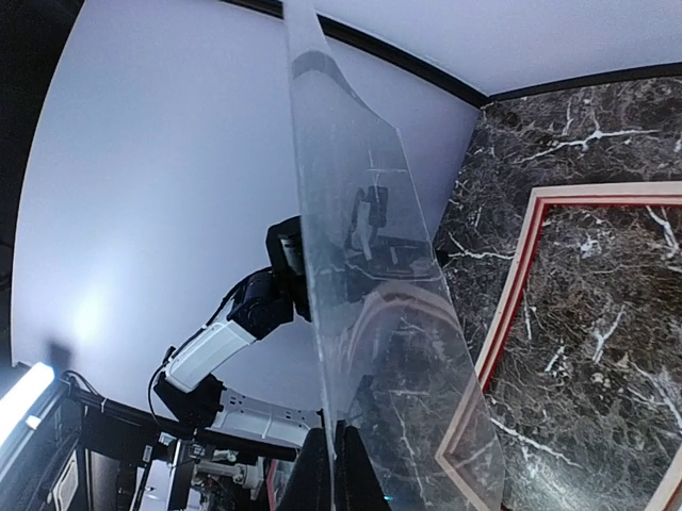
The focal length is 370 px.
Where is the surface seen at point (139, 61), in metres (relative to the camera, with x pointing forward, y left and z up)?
(0.616, 0.402, 0.409)

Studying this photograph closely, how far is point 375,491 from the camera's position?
6.1 centimetres

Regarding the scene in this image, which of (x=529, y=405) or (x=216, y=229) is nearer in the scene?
(x=529, y=405)

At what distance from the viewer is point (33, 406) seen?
56.7 cm

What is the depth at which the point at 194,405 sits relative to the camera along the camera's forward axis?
53.4cm

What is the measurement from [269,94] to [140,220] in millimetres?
376

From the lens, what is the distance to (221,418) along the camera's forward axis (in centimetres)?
56.1

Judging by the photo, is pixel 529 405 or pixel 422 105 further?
pixel 422 105

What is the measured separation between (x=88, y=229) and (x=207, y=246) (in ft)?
0.916

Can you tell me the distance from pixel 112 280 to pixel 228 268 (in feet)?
0.898

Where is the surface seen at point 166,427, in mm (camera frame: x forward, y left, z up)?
(808, 425, -441)

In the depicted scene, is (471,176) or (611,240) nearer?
(611,240)

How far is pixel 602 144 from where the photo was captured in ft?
1.235

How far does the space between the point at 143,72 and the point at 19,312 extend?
0.658 m

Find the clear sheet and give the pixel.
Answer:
(362,266)

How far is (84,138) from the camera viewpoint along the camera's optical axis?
2.070 feet

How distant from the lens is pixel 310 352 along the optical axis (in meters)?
0.815

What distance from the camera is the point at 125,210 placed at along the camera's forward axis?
68.5cm
